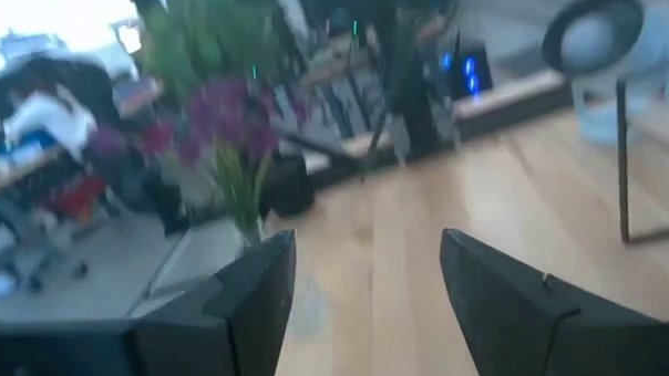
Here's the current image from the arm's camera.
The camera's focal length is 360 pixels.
Question: How much depth separates point (651, 137) from point (525, 41)?
Answer: 2696 millimeters

Question: Camera-to-point (370, 285) range?
Answer: 457 millimeters

Question: How far back from the lens is point (562, 144)?
Answer: 540 millimeters

Question: How much distance lies between point (651, 137) and point (370, 285), point to point?
Answer: 320 millimeters

Question: Tell me the distance from the camera to point (315, 301).
Answer: 477 millimeters

